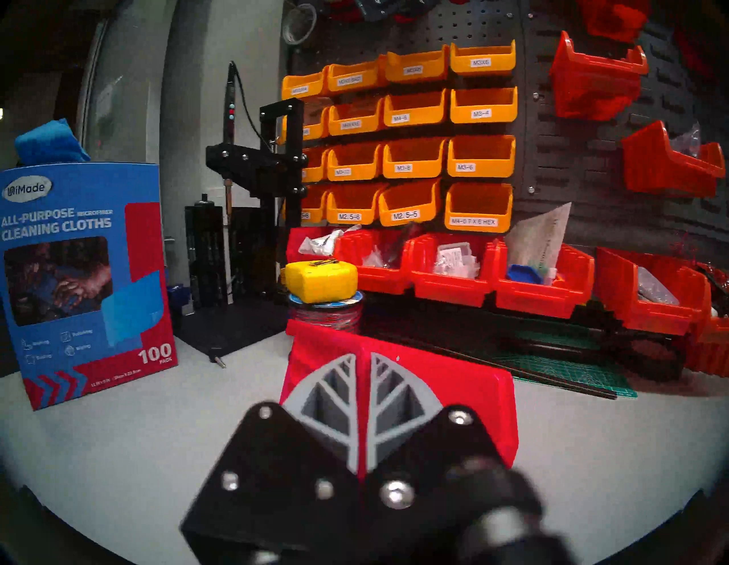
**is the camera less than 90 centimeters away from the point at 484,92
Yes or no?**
yes

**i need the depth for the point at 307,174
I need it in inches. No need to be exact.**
It's about 19 inches away.

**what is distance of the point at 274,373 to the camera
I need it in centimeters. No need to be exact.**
Depth: 32 centimeters.

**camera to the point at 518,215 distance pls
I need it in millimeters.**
434 millimeters.

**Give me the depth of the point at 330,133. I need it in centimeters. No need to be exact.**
Close to 46 centimeters.

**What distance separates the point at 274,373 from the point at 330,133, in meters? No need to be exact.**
Around 0.39 meters.

